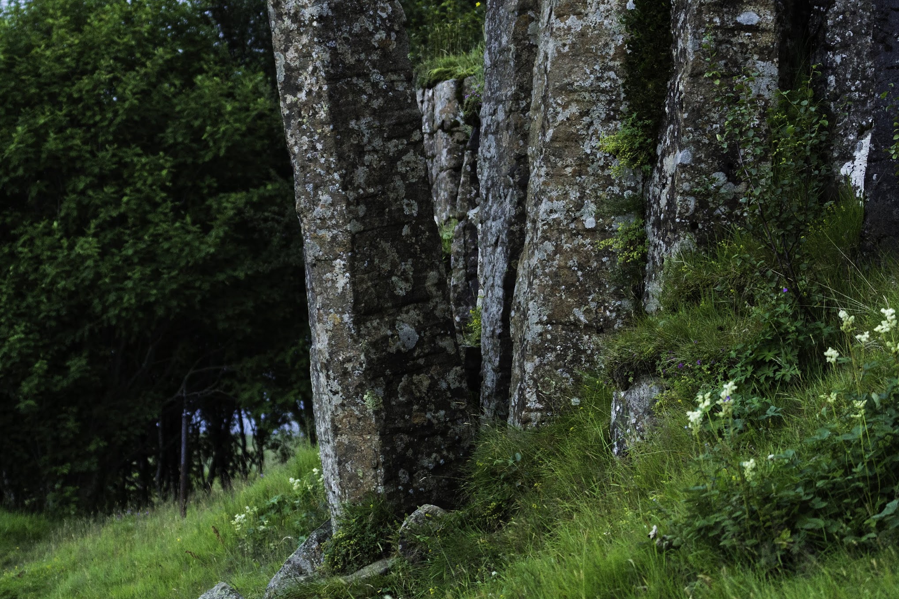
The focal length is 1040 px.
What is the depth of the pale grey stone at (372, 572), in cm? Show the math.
Endpoints: (343, 582), (395, 559)
Physical size ≈ 38.2 cm
Size in pixels = √((395 − 343)² + (582 − 559)²) = 57 px
Distance = focal length × physical size ÷ size in pixels = 1040 × 38.2 ÷ 57 = 697.0 cm
